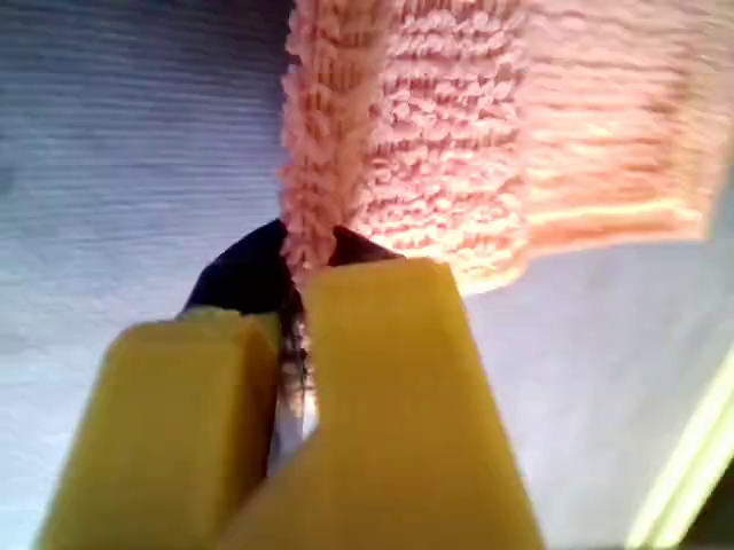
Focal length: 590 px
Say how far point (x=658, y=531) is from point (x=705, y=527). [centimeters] 5.7
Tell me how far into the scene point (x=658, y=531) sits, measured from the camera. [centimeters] 39.4
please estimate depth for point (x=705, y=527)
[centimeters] 42.2
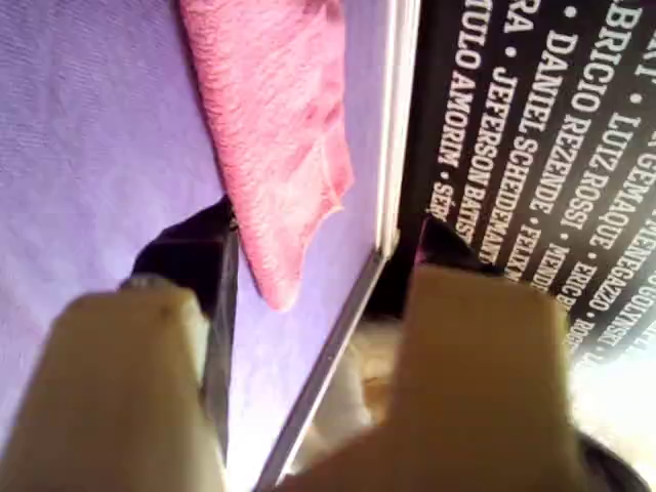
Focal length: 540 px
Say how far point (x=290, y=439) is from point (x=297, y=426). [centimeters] 1.8
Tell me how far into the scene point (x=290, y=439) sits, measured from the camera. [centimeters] 69.1
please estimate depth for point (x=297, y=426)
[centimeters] 69.8
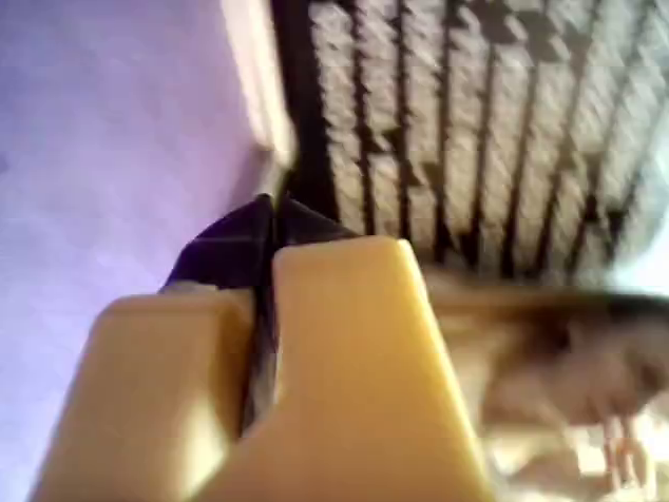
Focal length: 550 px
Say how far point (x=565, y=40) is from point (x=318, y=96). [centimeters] 24.2
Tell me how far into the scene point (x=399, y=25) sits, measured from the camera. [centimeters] 50.9
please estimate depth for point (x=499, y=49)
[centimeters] 51.2
